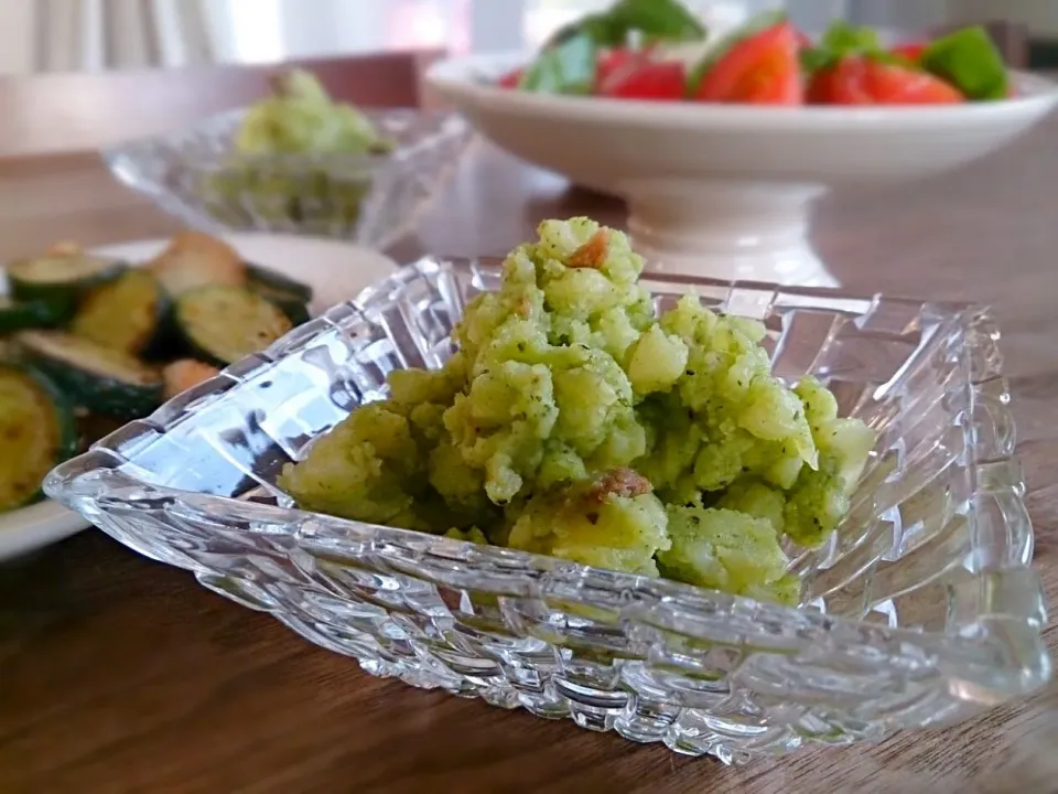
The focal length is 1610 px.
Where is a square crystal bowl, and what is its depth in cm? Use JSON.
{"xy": [608, 630], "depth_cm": 28.3}
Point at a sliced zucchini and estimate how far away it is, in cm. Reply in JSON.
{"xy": [95, 374], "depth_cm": 38.8}
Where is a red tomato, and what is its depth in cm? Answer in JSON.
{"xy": [878, 85], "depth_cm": 52.8}
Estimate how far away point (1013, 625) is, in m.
0.275
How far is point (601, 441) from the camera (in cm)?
30.8
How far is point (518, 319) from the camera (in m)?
0.312
